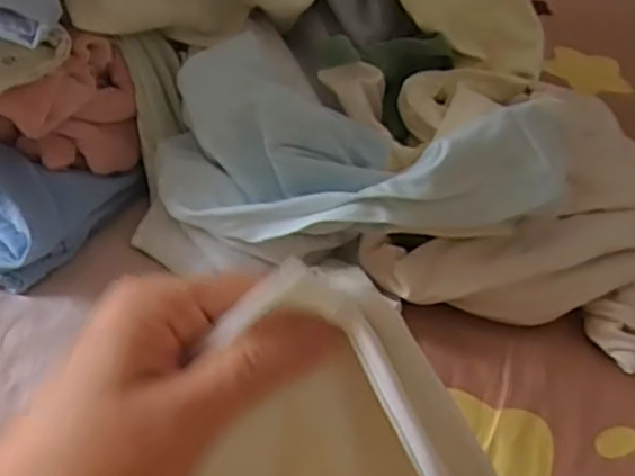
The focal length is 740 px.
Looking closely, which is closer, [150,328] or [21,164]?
[150,328]

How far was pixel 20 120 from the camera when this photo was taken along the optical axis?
51.0cm

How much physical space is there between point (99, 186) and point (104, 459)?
1.223 ft

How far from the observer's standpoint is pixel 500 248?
0.515m

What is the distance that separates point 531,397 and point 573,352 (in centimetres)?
6.2

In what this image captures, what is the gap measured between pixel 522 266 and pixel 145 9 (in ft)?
1.046

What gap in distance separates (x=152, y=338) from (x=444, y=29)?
16.47 inches

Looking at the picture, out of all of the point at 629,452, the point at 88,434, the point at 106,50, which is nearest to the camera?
the point at 88,434

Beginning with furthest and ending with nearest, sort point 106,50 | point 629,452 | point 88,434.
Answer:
point 106,50 → point 629,452 → point 88,434

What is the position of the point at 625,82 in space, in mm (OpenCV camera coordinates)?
(354, -179, 869)

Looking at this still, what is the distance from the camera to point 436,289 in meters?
0.512

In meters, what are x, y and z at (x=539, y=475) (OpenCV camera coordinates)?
(0.134, 0.143, 0.451)

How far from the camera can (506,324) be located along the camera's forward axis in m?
0.538

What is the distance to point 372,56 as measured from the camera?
0.574 m

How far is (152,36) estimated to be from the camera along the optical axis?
1.799 ft

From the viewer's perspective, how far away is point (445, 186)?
47.4 cm

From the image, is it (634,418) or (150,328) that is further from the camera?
(634,418)

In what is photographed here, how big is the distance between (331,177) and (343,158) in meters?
0.015

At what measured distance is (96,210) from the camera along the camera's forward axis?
0.540 m

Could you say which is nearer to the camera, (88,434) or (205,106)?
(88,434)

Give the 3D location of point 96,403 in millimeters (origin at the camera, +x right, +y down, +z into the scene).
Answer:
(-65, 49, 216)

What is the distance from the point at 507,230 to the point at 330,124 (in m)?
0.138

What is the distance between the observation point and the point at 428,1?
56.6cm
